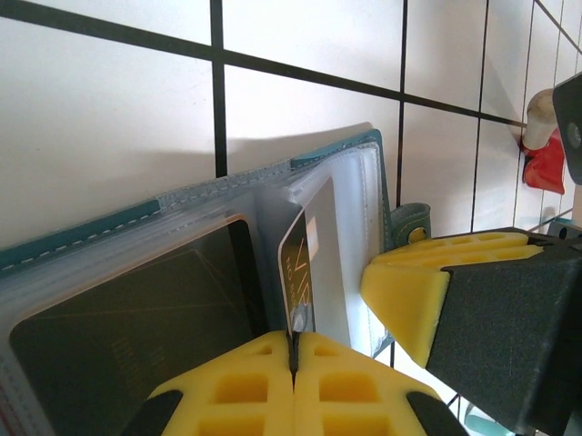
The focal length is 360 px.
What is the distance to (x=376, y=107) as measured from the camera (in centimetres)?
15.4

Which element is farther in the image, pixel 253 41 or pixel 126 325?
pixel 253 41

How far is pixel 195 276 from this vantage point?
0.269 feet

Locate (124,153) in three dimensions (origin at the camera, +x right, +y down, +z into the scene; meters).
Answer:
(-0.039, -0.016, 0.085)

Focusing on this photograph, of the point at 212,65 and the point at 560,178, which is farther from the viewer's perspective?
the point at 560,178

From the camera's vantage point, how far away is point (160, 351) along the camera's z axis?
7.8 cm

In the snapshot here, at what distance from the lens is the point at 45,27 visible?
72 mm

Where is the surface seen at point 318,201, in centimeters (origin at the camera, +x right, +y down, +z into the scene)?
(1.0, -0.6, 11.7)

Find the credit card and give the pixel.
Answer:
(296,263)

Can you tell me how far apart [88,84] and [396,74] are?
0.426ft

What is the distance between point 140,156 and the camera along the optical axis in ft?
0.288

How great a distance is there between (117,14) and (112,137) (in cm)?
2.8

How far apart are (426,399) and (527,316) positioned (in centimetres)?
6.9

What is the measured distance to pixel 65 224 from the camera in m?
0.078

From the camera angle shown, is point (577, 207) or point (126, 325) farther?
point (577, 207)

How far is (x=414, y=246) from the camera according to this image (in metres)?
0.158

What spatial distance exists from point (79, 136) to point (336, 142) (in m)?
0.088

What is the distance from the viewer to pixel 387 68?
6.14 inches
